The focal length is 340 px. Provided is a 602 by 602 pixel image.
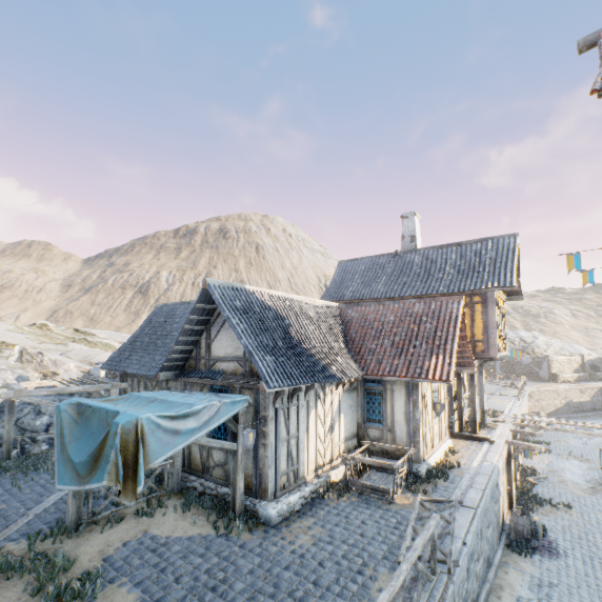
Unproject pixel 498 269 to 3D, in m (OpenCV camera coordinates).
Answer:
(9.28, -1.41, 15.80)

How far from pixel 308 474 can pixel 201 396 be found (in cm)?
413

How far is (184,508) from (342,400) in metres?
5.96

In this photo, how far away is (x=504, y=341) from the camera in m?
17.3

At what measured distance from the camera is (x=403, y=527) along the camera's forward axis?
8079 mm

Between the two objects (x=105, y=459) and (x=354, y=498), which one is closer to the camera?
(x=105, y=459)

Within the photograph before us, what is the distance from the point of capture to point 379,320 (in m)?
14.2

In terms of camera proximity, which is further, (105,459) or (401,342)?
(401,342)

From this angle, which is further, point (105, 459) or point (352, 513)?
point (352, 513)

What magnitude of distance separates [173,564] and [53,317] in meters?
79.4

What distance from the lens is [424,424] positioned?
11865 mm

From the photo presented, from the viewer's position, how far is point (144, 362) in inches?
519

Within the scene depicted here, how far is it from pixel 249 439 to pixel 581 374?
48.0 metres

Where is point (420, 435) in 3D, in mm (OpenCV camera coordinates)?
(4183, 4723, 11536)

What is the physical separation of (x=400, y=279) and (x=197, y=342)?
11.9 m

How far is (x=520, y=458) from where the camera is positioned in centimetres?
2155

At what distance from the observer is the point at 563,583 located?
10.3 m

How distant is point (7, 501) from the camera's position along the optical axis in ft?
31.2

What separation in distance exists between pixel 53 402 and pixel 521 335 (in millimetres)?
59583

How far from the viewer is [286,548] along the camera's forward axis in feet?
23.8

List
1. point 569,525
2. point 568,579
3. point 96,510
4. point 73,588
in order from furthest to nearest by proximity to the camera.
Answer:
point 569,525 → point 568,579 → point 96,510 → point 73,588

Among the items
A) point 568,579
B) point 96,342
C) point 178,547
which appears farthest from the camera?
point 96,342

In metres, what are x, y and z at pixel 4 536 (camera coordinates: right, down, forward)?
(-6.94, 5.54, 7.73)
